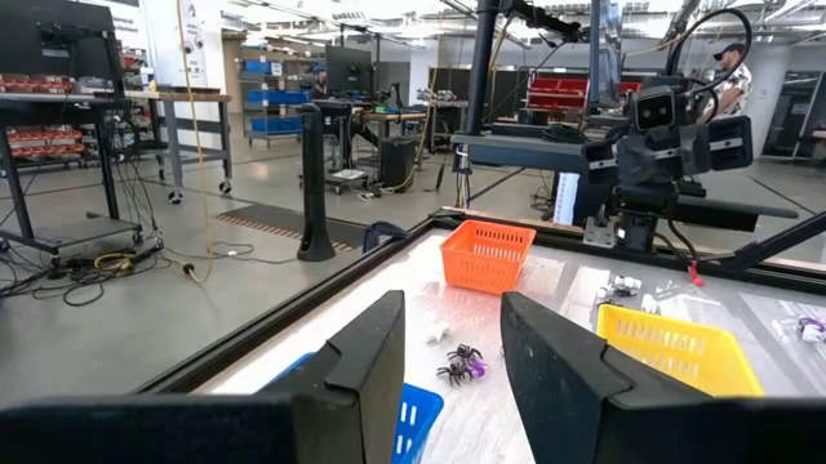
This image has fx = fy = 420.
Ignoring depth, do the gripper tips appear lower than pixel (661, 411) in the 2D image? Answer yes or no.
no
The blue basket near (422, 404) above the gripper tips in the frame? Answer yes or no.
no
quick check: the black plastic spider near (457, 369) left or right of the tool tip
right
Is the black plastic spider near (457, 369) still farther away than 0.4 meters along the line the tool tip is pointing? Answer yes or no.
no
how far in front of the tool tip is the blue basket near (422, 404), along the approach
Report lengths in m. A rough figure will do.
0.13 meters
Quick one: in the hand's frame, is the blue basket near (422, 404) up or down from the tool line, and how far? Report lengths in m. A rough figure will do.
0.14 meters down
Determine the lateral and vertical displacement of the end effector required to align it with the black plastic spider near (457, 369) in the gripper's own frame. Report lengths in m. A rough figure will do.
0.03 meters to the right, 0.20 meters down
